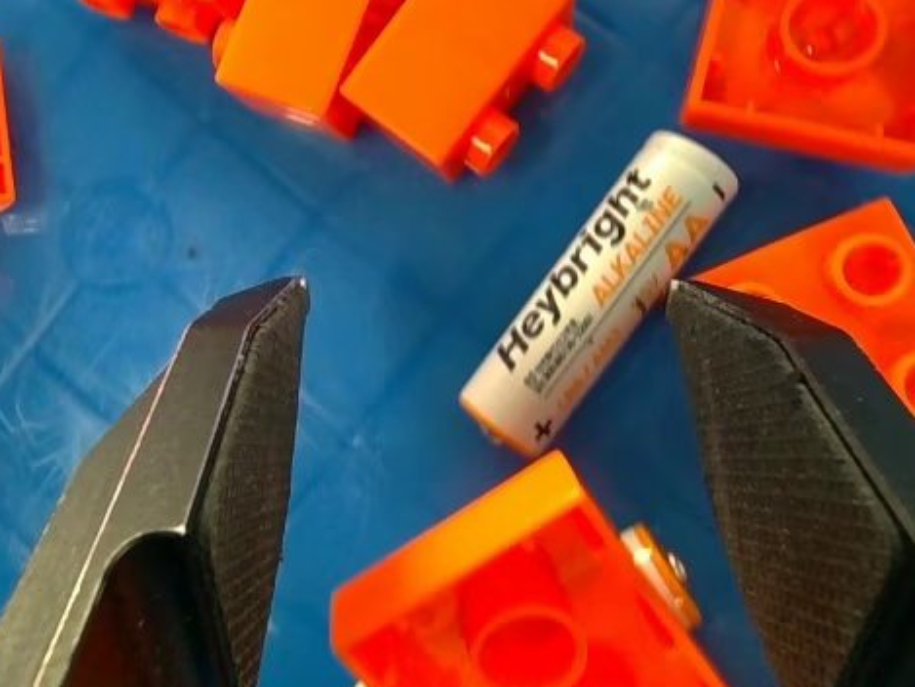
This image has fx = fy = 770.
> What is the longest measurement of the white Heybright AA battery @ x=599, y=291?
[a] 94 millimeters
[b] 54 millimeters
[b] 54 millimeters
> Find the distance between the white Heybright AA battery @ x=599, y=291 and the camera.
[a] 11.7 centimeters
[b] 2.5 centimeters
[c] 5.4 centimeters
[a] 11.7 centimeters
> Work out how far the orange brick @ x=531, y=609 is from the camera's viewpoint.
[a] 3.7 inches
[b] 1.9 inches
[a] 3.7 inches
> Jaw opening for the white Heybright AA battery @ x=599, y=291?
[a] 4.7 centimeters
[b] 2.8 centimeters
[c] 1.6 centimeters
[c] 1.6 centimeters
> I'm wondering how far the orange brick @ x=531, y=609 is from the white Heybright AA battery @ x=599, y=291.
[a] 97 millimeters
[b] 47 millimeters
[b] 47 millimeters
